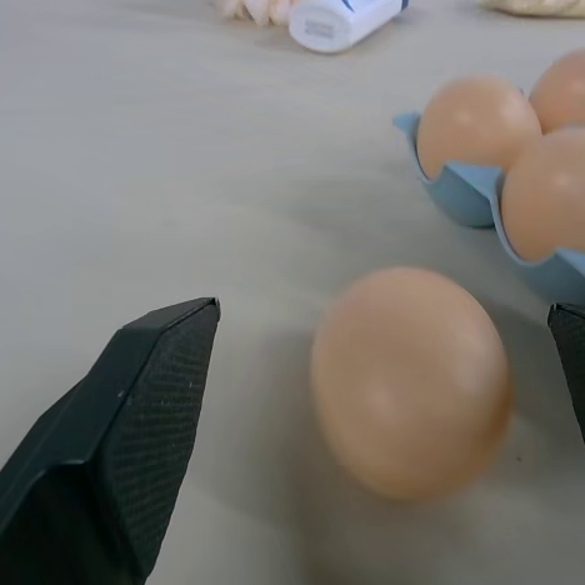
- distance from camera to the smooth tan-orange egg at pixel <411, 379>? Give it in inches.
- 3.5 inches.
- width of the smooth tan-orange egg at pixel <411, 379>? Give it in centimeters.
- 4.0 centimeters.
